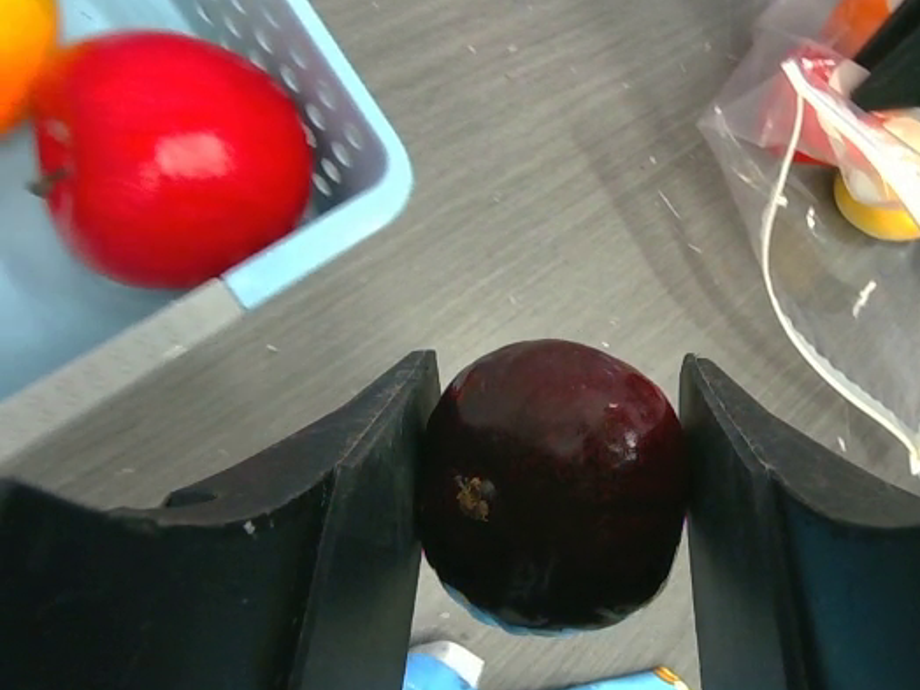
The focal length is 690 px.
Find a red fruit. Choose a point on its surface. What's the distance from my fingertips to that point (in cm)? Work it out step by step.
Where the fingertips would meet: pixel (552, 369), depth ~ 14.9 cm
Red fruit: pixel (178, 157), depth ~ 19.0 cm
Forward = object depth - fingertip depth = 19.0 - 14.9 = 4.1 cm
Right of the fingertips ~ -10.5 cm
Down from the fingertips ~ -5.4 cm
Distance = sqrt(forward**2 + right**2 + down**2) = sqrt(4.1**2 + (-10.5)**2 + (-5.4)**2) = 12.5 cm
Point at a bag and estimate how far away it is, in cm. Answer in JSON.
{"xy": [836, 216], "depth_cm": 42.3}
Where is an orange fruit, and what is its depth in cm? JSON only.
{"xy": [28, 6], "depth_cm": 20.2}
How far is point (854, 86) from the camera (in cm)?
34.7
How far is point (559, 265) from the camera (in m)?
0.326
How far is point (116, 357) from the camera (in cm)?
16.5
